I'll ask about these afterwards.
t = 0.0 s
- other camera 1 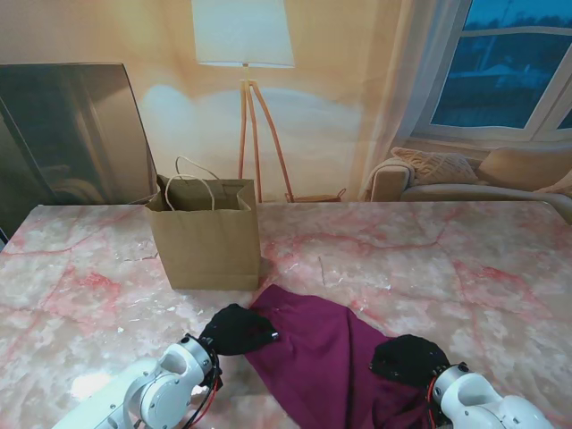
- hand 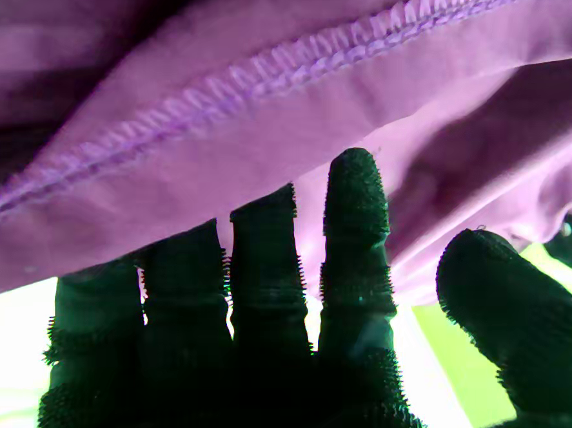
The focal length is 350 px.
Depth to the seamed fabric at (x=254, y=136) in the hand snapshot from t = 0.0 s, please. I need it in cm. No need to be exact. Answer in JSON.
{"result_cm": 8}

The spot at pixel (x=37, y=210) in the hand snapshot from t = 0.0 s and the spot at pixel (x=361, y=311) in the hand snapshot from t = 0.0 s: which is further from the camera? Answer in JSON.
{"result": "spot at pixel (x=361, y=311) in the hand snapshot from t = 0.0 s"}

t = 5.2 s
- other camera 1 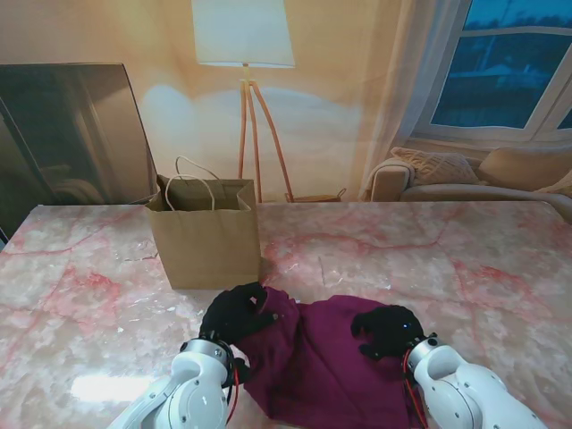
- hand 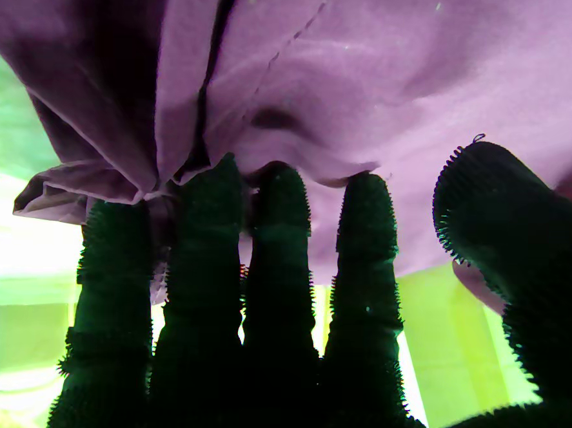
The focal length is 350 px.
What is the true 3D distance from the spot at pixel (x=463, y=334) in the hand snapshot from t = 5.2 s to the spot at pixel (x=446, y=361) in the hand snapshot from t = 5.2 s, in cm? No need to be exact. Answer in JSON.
{"result_cm": 4}

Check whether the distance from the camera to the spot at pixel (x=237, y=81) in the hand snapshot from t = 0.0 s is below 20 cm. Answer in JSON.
{"result": true}

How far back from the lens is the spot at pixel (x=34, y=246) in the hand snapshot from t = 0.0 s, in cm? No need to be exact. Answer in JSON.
{"result_cm": 8}

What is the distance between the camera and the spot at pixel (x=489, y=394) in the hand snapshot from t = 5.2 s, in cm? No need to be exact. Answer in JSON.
{"result_cm": 31}

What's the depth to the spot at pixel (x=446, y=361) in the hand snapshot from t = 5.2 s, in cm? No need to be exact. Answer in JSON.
{"result_cm": 35}

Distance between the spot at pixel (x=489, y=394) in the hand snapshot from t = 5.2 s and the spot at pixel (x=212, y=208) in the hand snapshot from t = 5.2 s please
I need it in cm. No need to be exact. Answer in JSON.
{"result_cm": 33}

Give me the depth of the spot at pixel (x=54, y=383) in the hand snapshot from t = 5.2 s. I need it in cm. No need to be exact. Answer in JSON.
{"result_cm": 45}

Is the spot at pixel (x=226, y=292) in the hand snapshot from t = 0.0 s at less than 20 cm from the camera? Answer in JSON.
{"result": true}

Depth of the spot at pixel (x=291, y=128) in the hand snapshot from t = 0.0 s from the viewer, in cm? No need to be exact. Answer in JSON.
{"result_cm": 8}

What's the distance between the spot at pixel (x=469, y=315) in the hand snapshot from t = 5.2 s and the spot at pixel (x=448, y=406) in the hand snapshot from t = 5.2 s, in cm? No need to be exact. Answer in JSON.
{"result_cm": 10}

